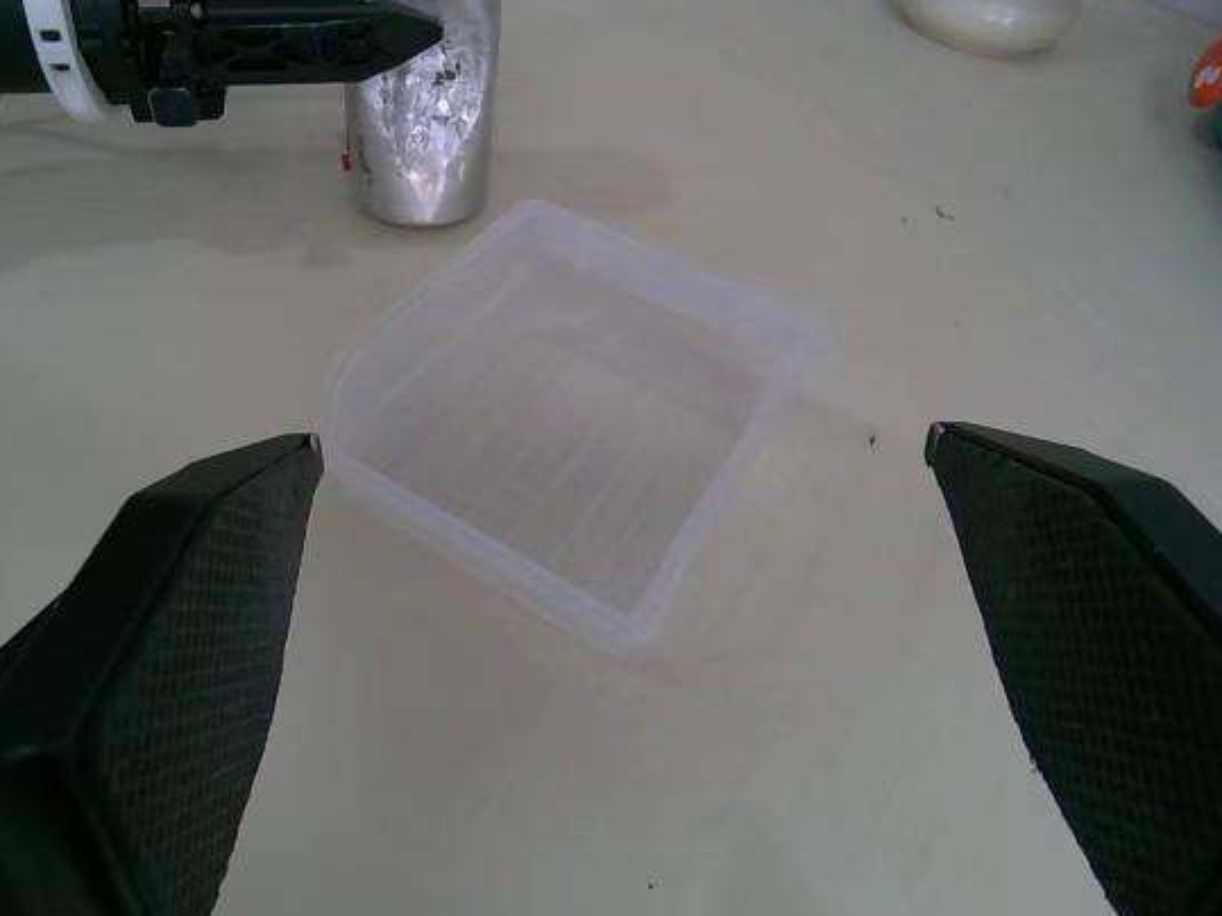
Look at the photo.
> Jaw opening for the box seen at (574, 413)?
12 cm
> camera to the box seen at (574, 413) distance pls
27 cm
